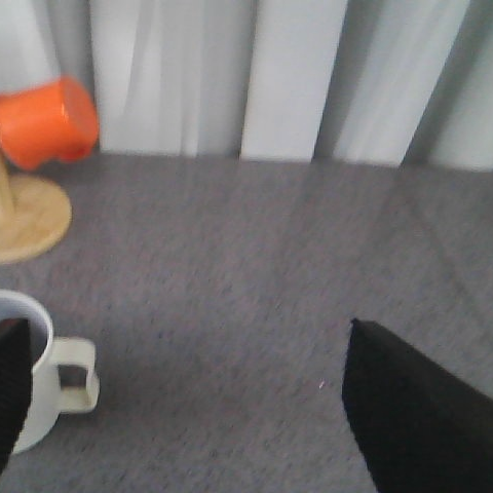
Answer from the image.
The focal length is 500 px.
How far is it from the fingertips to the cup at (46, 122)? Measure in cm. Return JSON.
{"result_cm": 35.9}
